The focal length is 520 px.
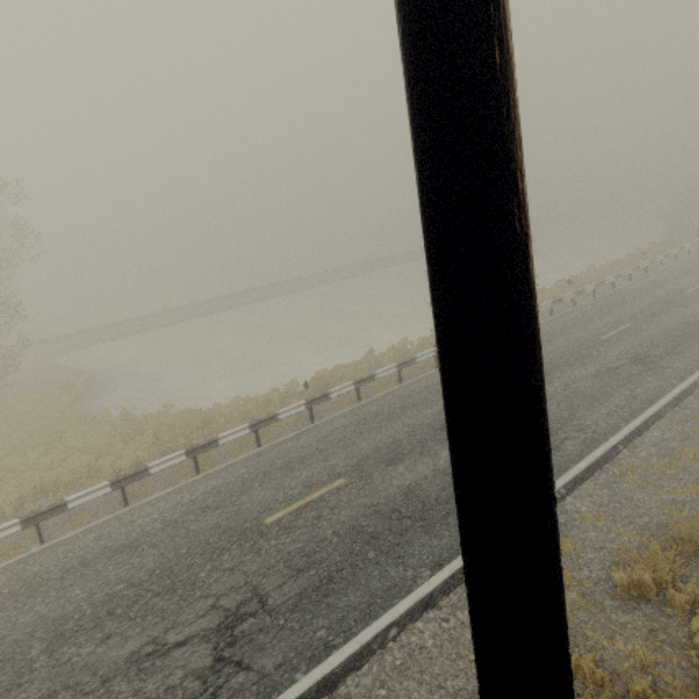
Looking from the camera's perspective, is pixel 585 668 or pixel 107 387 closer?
pixel 585 668

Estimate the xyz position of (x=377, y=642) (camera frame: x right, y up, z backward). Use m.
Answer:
(0.34, -4.28, -8.18)

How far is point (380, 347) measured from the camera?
27.3m

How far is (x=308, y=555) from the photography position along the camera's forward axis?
1005 centimetres

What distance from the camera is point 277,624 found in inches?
336

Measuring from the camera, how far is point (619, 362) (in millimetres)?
17705

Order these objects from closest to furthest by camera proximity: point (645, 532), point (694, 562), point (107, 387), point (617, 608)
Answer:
1. point (617, 608)
2. point (694, 562)
3. point (645, 532)
4. point (107, 387)

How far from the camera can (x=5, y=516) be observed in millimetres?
13625

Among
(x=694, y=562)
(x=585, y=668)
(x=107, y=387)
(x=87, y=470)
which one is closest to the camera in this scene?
(x=585, y=668)

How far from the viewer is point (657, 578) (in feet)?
28.4

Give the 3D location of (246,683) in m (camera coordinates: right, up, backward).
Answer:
(-1.49, -4.63, -7.59)

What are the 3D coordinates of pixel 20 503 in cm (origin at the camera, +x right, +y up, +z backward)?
(-940, -437, -1433)

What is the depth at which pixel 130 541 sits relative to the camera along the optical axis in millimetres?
11262

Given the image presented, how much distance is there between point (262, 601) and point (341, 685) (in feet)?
6.51

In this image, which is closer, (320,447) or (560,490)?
(560,490)

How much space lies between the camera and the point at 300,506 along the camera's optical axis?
461 inches

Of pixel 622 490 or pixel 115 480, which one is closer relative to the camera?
pixel 622 490

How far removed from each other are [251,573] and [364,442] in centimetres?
542

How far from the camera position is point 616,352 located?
61.1 feet

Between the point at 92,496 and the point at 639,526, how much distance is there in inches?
452

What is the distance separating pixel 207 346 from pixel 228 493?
22.4 m

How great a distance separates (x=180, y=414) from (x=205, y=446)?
6.02 m
